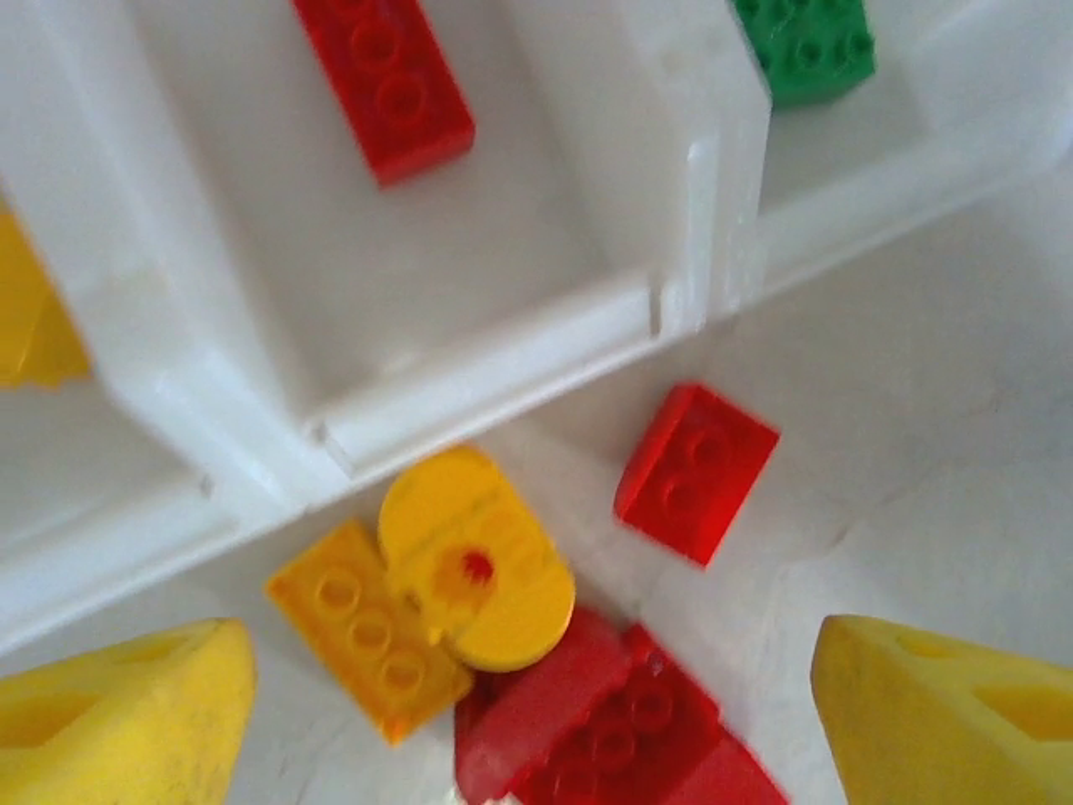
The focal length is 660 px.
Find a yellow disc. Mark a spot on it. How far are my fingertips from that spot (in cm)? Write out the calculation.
Where the fingertips would meet: pixel (532, 653), depth ≈ 9.3 cm
Yellow disc: pixel (463, 544), depth ≈ 18.0 cm
Forward = object depth - fingertip depth = 18.0 - 9.3 = 8.7 cm
Right of the fingertips ≈ -1.8 cm
Down from the fingertips ≈ 0.3 cm
Straight-line distance = √(forward² + right² + down²) = √(8.7² + (-1.8)² + 0.3²) = 8.9 cm
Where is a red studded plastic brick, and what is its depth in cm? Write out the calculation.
Pixel: (393, 83)
Edge pixels: (338, 95), (438, 48)
Size in the image = √((438 - 338)² + (95 - 48)²) = 110 px
Real size ≈ 3.1 cm
Depth = focal length × real size / size in the image = 660 × 3.1 / 110 = 18.6 cm
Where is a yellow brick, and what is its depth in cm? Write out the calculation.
Pixel: (332, 596)
Edge pixels: (307, 550), (431, 719)
Size in the image = √((431 - 307)² + (719 - 550)²) = 210 px
Real size ≈ 6.3 cm
Depth = focal length × real size / size in the image = 660 × 6.3 / 210 = 19.8 cm
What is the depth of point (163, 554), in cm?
16.4
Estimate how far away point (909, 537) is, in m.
0.228
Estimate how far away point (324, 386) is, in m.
0.200
